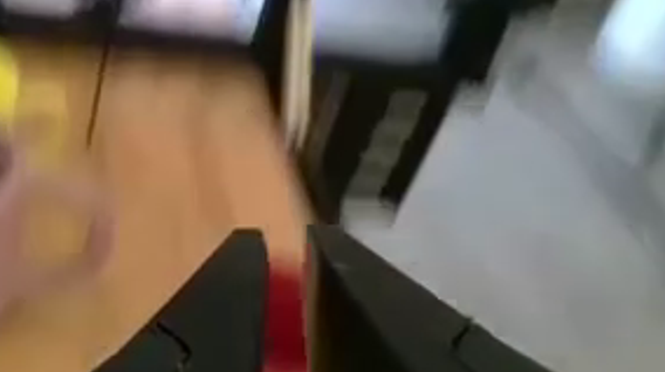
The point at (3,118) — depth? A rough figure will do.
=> The depth is 44 cm.
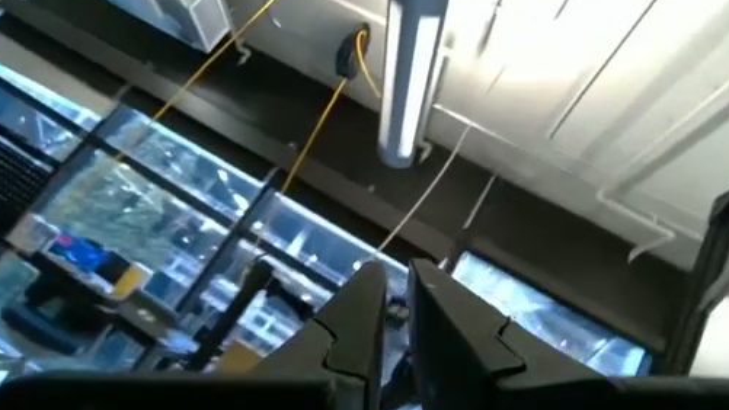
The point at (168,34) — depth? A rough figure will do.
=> The depth is 364 cm.
